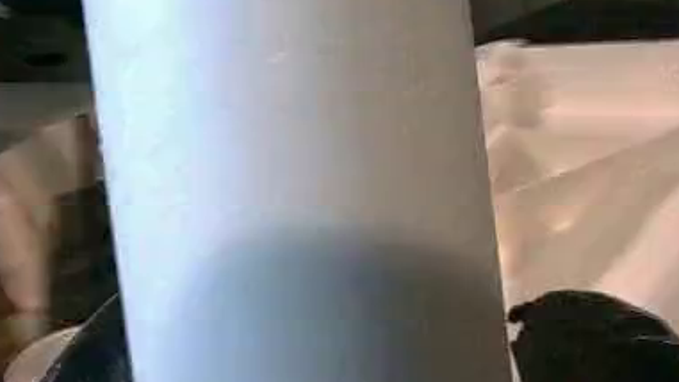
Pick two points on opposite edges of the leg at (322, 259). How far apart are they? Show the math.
True span ≈ 4.1 cm
Endpoints: (120, 283), (495, 240)
Apparent span = √((495 − 120)² + (283 − 240)²) = 377 px
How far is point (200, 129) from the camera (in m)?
0.07
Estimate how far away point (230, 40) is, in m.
0.07
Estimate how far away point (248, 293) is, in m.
0.07
